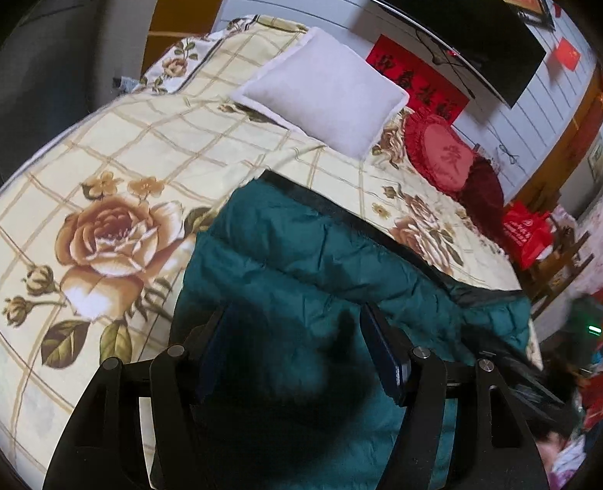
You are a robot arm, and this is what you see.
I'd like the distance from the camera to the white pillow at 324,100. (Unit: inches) 20.6 inches, roughly.
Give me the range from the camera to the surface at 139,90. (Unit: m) It's roughly 0.452 meters from the lens.
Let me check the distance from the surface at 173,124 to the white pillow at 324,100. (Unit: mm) It comes to 365 millimeters.
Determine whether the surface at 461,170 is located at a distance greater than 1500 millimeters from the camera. Nope
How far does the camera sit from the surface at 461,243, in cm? Roughly 55.5 centimeters from the viewpoint.
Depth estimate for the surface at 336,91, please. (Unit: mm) About 524 millimeters from the camera.
